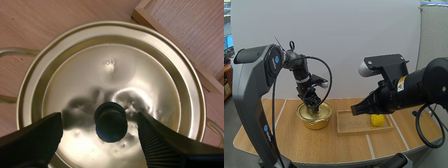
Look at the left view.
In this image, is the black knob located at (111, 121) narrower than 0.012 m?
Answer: No
